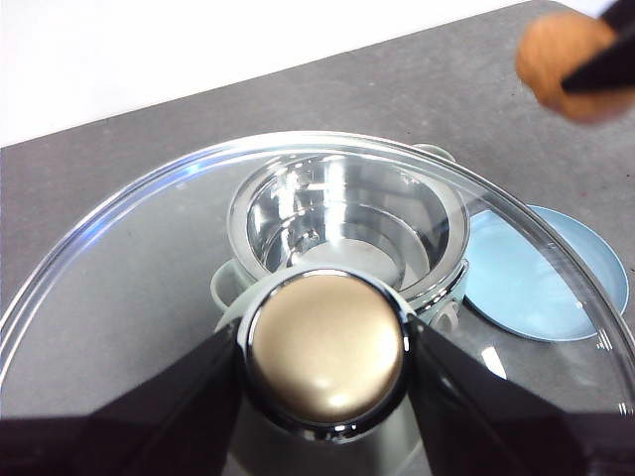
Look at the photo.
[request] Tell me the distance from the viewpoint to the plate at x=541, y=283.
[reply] roughly 54.0 cm
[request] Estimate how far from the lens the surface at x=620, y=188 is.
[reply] roughly 64.8 cm
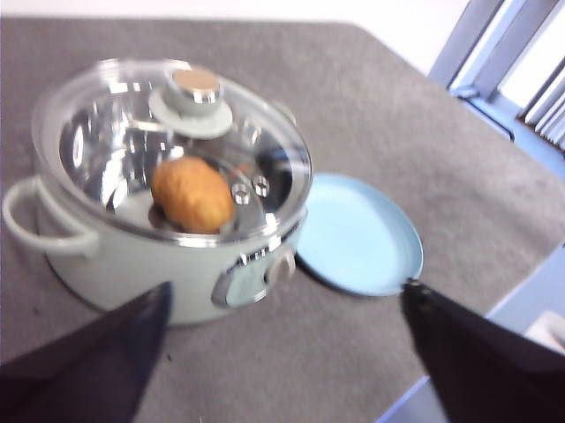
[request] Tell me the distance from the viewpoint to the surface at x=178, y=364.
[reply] roughly 36.3 cm
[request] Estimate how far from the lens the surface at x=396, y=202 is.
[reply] roughly 63.6 cm
